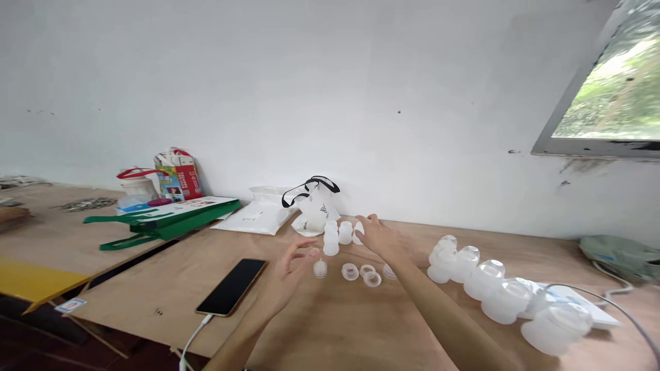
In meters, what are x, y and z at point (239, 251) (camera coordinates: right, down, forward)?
(-0.325, 0.288, 0.561)

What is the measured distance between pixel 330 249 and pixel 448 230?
527 millimetres

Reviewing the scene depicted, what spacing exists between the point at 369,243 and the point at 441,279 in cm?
25.6

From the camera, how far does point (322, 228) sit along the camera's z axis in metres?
0.585

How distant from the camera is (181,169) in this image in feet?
2.577

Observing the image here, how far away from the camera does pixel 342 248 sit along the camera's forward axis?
0.575 metres

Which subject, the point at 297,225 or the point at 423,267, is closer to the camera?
the point at 423,267

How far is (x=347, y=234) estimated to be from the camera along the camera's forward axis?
58.6 centimetres

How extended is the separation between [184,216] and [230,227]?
7.12 inches

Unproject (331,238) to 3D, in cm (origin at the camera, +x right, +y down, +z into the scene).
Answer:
(-1.1, 22.1, 53.9)

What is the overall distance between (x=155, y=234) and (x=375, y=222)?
0.778 metres

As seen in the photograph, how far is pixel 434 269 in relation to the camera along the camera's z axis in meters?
0.442

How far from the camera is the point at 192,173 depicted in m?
0.845

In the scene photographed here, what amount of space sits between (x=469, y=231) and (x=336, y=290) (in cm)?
63.2

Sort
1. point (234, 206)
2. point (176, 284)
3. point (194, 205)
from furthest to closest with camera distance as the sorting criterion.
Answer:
point (234, 206)
point (194, 205)
point (176, 284)

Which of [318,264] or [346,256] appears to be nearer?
[318,264]

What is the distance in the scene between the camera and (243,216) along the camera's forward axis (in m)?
0.722

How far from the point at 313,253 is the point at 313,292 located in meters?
0.223

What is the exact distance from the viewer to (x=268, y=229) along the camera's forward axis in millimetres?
626

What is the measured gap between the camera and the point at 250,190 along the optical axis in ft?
2.803

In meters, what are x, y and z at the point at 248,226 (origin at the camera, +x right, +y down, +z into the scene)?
(-0.343, 0.206, 0.653)

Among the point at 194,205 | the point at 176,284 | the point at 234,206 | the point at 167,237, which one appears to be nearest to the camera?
the point at 176,284

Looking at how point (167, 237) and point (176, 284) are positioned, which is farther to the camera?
point (167, 237)
